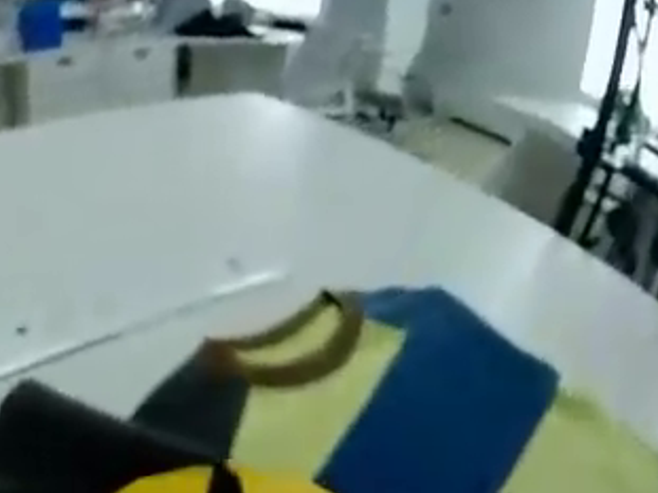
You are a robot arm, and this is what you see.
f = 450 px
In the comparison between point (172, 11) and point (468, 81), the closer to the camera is point (172, 11).
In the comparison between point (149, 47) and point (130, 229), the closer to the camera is point (130, 229).
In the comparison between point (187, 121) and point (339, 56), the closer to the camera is point (187, 121).
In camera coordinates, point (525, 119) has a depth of 1.95 meters.
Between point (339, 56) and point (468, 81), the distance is 2.55 meters.
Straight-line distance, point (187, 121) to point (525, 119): 1.73 meters.
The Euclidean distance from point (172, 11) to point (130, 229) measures 3.32 meters.
